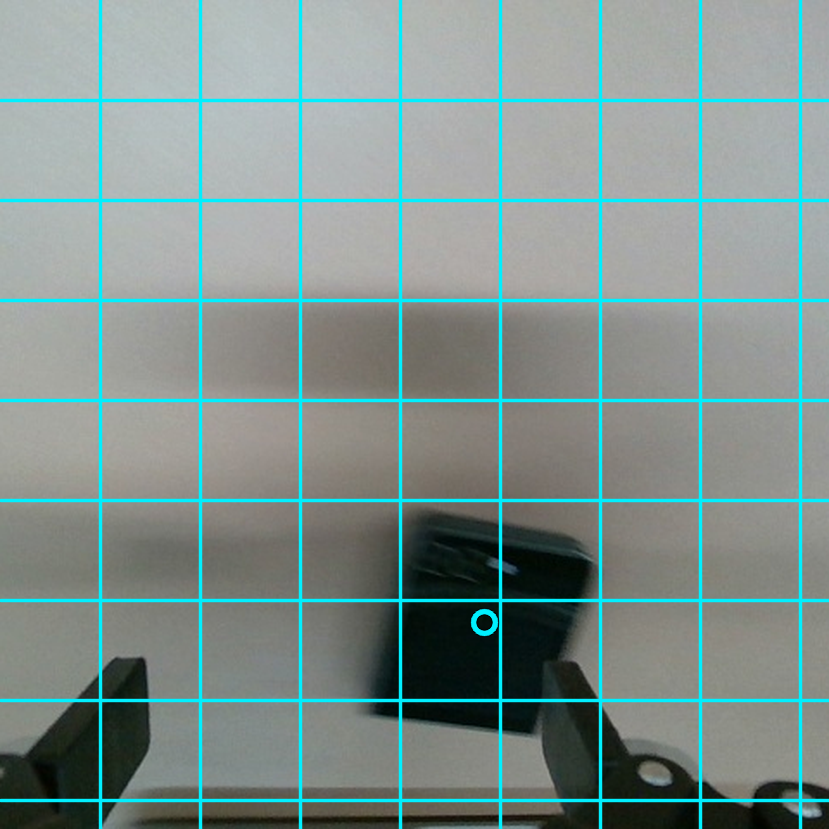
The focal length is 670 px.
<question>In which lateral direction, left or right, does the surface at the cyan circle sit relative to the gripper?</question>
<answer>Right.</answer>
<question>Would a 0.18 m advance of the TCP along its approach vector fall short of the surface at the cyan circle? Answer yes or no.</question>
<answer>No.</answer>
